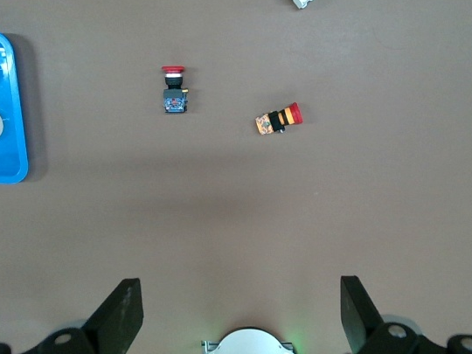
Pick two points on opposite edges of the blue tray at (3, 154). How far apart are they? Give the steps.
Real size: about 25.3 cm
Edges: (4, 37), (4, 183)
Size in pixels = 183 - 37 = 146 px
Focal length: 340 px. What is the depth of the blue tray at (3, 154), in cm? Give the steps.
Distance from the camera = focal length * real size / size in pixels = 340 * 25.3 / 146 = 58.9 cm
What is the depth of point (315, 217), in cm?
63.9
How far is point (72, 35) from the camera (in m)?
0.58
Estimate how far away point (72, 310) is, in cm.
68.8
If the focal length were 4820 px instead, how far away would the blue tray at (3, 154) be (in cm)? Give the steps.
Distance from the camera = focal length * real size / size in pixels = 4820 * 25.3 / 146 = 835.2 cm
